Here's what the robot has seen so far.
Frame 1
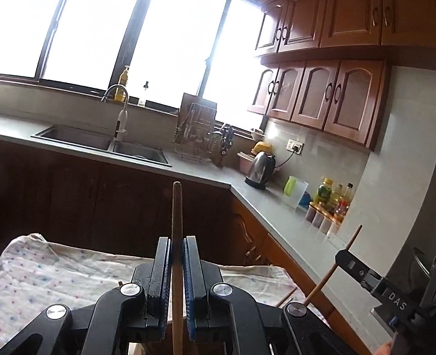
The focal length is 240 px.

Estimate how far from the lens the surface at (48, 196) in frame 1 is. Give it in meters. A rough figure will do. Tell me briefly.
Close to 1.05 m.
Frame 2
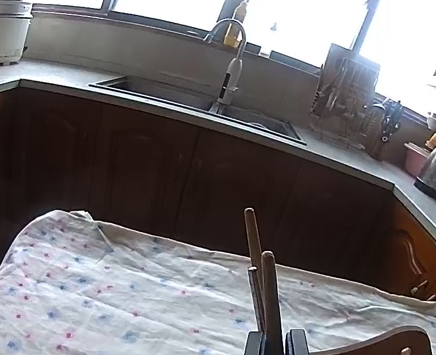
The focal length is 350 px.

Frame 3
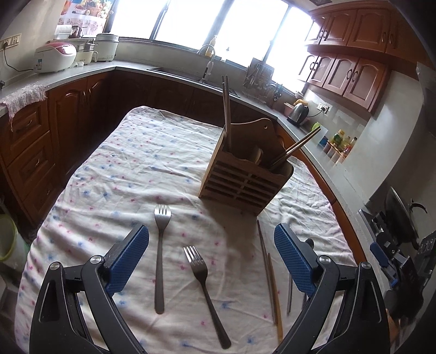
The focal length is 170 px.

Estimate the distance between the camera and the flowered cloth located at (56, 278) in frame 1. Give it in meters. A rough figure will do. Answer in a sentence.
The flowered cloth located at (56, 278) in frame 1 sits about 0.39 m away.
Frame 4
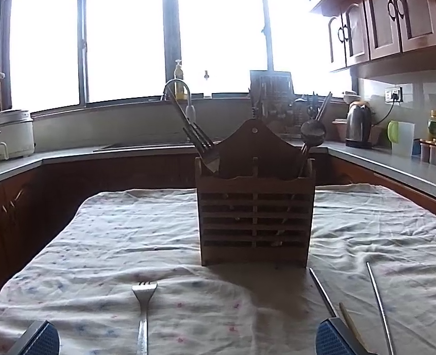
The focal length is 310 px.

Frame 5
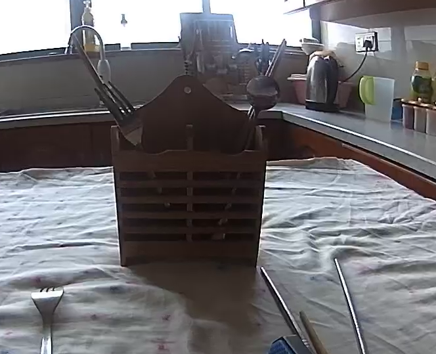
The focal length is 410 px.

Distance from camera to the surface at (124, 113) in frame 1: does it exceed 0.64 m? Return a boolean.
true
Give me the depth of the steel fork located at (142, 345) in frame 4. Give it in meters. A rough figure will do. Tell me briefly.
Somewhere near 0.24 m.
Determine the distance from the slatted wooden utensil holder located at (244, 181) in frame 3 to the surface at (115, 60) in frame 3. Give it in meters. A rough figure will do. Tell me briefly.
Approximately 1.80 m.
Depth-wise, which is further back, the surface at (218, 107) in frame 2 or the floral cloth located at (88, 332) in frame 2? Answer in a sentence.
That would be the surface at (218, 107) in frame 2.
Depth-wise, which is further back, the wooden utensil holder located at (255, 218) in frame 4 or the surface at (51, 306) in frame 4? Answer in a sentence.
That would be the wooden utensil holder located at (255, 218) in frame 4.
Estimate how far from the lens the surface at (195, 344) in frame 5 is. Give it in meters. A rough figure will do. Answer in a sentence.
I'd estimate 0.27 m.
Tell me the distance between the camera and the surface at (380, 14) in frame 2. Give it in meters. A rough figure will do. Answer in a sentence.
It's about 1.66 m away.
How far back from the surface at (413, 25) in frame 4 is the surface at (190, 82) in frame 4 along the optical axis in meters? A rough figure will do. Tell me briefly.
1.00 m farther.
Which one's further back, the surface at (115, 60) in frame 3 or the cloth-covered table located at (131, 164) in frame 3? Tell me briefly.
Looks like the surface at (115, 60) in frame 3.
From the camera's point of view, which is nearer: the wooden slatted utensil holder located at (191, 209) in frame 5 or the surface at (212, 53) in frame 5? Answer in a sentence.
The wooden slatted utensil holder located at (191, 209) in frame 5 is closer to the camera.
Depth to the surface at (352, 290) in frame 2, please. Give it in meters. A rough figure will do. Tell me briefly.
Approximately 0.49 m.
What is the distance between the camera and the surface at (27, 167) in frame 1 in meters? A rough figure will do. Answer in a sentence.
The surface at (27, 167) in frame 1 sits about 0.95 m away.
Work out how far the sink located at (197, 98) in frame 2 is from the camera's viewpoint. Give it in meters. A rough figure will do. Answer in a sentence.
I'd say 1.54 m.
